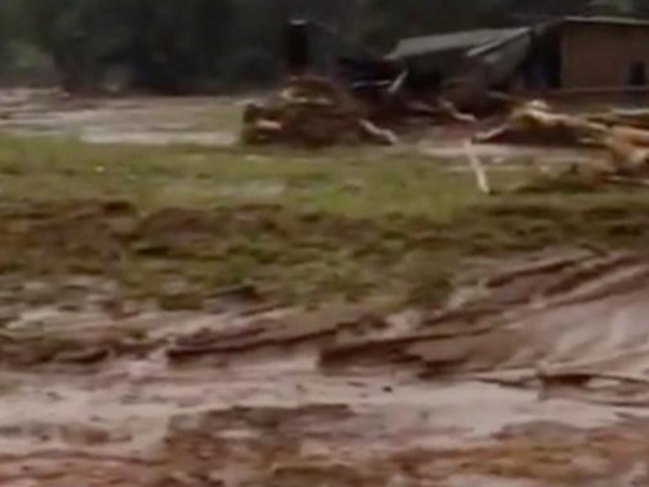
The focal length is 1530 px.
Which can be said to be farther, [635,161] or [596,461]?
[635,161]

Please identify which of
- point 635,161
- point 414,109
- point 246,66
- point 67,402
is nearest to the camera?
point 67,402

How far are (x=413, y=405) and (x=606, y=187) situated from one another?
5857 mm

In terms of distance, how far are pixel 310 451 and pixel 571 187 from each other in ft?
21.7

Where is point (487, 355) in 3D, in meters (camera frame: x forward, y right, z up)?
(7.20, 0.75, -0.52)

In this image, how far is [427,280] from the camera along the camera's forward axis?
860 centimetres

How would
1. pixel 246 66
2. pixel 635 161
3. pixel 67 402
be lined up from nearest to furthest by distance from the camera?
pixel 67 402 < pixel 635 161 < pixel 246 66

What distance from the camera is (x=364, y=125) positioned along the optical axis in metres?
18.0

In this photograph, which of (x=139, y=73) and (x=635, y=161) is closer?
(x=635, y=161)

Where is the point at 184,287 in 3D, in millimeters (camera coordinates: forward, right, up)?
(8664, -791, -246)

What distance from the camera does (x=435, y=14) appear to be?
113 feet

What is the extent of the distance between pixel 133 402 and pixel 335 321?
1492 mm

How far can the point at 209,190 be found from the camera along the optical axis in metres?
12.4

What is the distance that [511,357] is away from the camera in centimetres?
719

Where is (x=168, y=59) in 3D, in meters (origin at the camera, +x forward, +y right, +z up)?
(39.92, -4.08, 4.81)

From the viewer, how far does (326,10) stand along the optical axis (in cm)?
3944

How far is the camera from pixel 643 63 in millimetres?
24013

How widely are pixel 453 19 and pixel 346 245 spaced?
25192mm

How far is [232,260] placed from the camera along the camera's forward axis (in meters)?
9.24

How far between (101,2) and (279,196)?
29.2 meters

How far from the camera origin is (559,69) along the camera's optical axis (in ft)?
77.9

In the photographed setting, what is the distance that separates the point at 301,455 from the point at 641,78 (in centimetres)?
1920

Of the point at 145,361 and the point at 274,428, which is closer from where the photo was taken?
the point at 274,428
